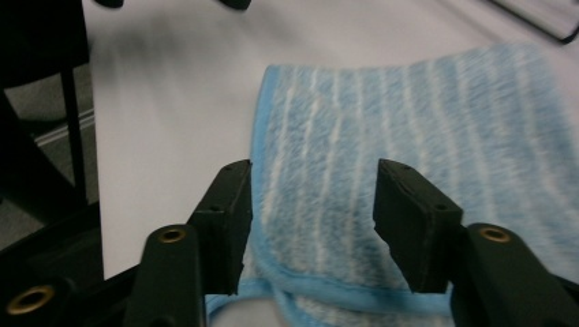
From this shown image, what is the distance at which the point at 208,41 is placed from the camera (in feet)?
0.839

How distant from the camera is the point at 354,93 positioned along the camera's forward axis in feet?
0.660

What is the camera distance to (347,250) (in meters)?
0.141

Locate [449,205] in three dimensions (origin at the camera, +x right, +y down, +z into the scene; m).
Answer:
(0.040, 0.010, 0.073)

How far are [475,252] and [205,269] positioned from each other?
2.38 inches

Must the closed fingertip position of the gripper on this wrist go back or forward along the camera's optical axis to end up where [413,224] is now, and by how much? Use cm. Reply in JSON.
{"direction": "back", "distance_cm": 3.4}

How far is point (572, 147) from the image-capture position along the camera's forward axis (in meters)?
0.158

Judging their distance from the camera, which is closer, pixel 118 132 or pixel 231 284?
pixel 231 284

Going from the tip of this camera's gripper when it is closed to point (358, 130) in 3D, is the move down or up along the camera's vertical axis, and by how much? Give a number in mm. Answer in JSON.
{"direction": "up", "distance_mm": 29}

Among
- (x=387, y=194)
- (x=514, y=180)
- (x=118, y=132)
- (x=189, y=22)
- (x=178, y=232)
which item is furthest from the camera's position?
(x=189, y=22)

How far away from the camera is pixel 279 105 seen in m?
0.201

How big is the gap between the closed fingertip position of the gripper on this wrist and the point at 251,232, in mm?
56

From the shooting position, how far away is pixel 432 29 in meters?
0.226

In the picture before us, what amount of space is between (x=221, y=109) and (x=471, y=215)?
0.164 meters

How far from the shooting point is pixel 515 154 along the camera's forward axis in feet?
0.528

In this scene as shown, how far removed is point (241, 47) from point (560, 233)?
9.33 inches

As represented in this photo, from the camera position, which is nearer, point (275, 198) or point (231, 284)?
point (231, 284)

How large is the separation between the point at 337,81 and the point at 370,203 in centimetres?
9.7

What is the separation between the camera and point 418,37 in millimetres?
223

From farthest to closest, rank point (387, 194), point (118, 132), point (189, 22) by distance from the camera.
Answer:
point (189, 22)
point (118, 132)
point (387, 194)

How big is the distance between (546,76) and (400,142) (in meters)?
0.107

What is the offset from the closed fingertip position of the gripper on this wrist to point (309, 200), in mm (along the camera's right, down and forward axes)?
(2, 12, 49)

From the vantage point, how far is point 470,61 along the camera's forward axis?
0.203 m

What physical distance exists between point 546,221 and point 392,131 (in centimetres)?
8.6

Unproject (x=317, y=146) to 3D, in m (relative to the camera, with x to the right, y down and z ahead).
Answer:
(0.018, -0.011, 0.181)

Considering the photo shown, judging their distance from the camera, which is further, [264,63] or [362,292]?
[264,63]

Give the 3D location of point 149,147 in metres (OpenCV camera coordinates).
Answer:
(-0.093, -0.011, 0.197)
